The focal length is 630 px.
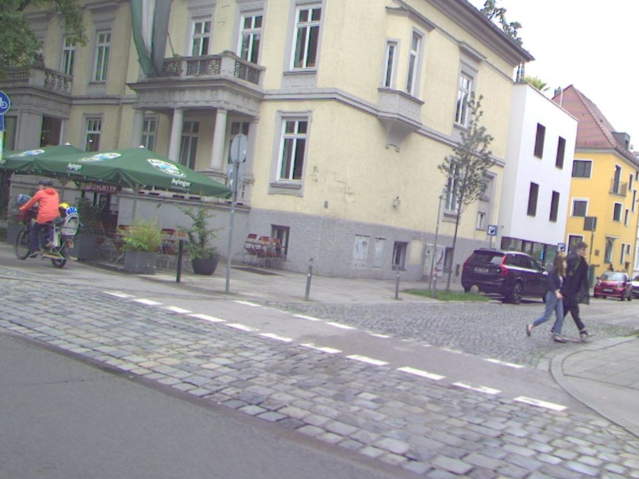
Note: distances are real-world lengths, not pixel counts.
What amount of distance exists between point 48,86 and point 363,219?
54.0 ft

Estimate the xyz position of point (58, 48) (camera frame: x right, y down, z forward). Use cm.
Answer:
(-1177, -847, 3197)

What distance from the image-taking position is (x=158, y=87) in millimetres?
23726

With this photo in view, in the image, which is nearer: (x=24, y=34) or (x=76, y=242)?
(x=76, y=242)

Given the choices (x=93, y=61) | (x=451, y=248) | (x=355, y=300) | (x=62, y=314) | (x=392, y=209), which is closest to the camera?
(x=62, y=314)

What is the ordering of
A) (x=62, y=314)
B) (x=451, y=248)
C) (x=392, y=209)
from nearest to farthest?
1. (x=62, y=314)
2. (x=392, y=209)
3. (x=451, y=248)

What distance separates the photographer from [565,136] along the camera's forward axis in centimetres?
3600

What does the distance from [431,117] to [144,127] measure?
10.8 meters

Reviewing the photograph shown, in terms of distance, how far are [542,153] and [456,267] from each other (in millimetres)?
10712

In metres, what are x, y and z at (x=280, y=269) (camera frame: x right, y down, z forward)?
(-1.19, 0.95, 21.05)

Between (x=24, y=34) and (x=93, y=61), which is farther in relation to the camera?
(x=93, y=61)

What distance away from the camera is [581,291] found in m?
12.5

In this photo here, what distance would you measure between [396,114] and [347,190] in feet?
10.7

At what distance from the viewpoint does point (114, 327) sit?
8.23 meters

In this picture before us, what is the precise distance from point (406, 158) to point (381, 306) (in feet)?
36.4

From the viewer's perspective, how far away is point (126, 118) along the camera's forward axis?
2811 centimetres

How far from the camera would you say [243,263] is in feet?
70.8

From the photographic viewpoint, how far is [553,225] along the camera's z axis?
118 ft

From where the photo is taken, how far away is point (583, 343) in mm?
11544

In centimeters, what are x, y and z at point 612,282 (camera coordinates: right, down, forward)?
(1582, 223, 3209)

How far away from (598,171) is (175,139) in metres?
33.1

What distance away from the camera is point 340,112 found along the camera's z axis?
2076 cm

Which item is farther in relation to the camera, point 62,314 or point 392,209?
point 392,209
